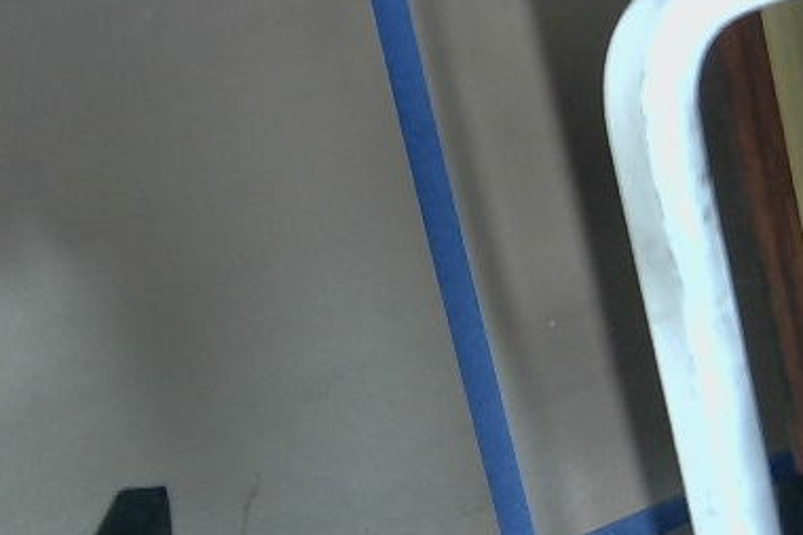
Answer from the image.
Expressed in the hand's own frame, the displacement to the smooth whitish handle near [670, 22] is 0.9 inches to the right, 3.1 inches up and 1.0 inches back.
